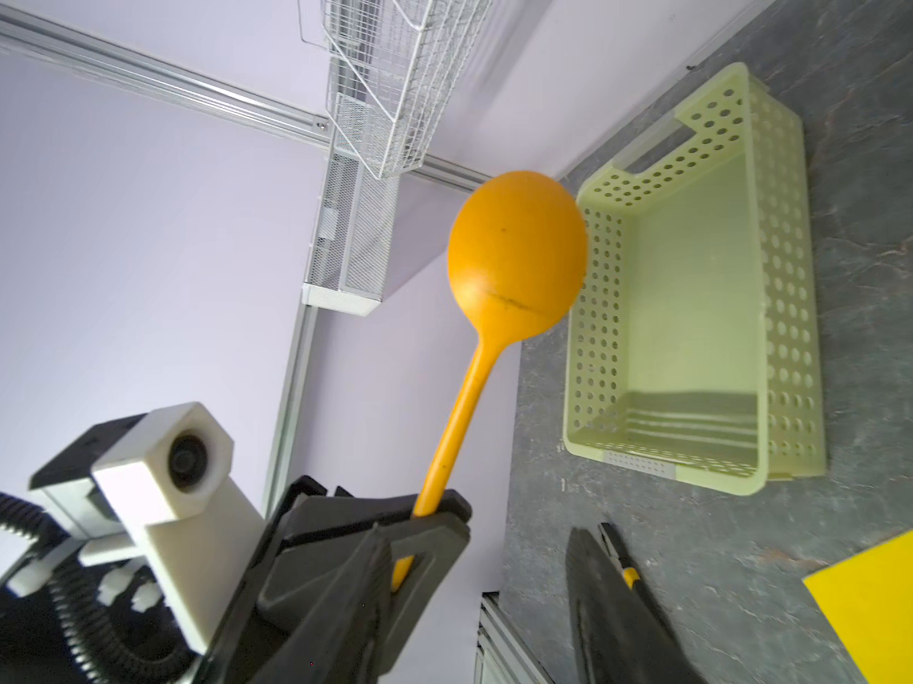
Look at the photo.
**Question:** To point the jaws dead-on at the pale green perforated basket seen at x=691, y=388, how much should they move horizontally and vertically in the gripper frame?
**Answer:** Right 8.3 in / down 5.1 in

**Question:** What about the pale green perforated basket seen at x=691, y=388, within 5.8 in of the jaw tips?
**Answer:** Nope

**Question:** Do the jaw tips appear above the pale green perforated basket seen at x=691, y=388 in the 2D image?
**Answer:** Nope

